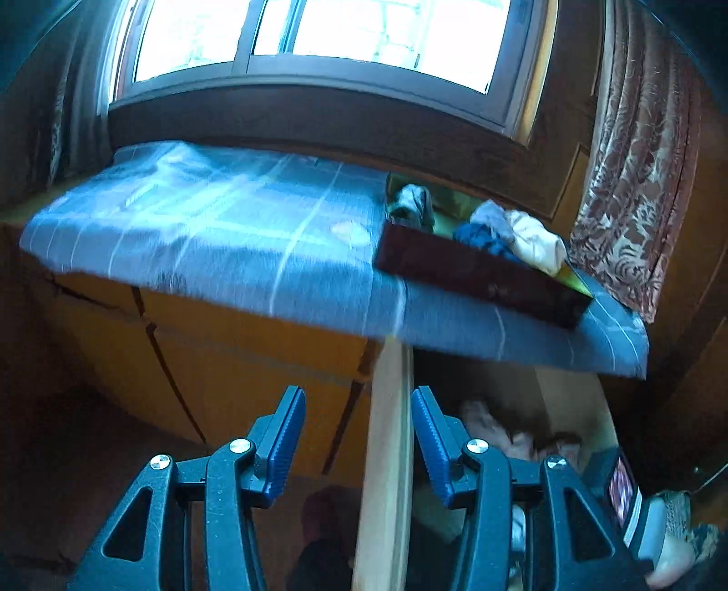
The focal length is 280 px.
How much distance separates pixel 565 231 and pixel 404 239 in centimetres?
59.7

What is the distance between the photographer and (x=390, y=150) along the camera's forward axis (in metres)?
0.50

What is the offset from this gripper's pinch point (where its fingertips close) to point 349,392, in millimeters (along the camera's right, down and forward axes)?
(-14, 58, 210)

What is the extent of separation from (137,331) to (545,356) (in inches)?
19.98

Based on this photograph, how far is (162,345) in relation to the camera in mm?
325

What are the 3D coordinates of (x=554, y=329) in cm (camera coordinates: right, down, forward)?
(20.4, 1.2, 24.6)

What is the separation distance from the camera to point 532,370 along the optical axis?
40.1cm

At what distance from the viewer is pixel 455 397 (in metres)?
0.34

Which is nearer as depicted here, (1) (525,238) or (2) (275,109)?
(1) (525,238)

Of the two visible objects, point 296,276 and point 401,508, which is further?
point 296,276

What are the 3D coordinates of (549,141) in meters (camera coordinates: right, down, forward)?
(0.411, -0.384, 0.417)

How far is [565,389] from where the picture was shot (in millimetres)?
325

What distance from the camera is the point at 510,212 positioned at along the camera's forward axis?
371 mm

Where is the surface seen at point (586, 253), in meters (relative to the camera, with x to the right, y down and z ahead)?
(0.486, -0.138, 0.448)

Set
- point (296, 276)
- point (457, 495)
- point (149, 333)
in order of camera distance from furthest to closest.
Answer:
point (149, 333), point (296, 276), point (457, 495)

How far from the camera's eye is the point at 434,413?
0.09 meters

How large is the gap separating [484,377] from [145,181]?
569 mm

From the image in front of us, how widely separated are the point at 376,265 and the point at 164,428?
0.74m

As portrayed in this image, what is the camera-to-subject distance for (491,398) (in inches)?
13.81

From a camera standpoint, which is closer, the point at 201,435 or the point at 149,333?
the point at 149,333

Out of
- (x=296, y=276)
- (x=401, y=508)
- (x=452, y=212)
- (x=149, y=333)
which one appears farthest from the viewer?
(x=452, y=212)

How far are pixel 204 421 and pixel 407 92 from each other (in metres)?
0.81

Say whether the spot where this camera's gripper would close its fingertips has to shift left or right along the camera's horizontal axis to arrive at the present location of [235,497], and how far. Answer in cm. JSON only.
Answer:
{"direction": "left", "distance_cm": 3.0}

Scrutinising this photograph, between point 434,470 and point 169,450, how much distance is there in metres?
0.84

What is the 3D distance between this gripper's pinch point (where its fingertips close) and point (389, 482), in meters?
0.09

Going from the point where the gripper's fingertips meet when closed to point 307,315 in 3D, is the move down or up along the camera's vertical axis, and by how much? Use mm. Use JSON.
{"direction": "up", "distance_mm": 36}

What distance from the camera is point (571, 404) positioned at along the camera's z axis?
0.999 ft
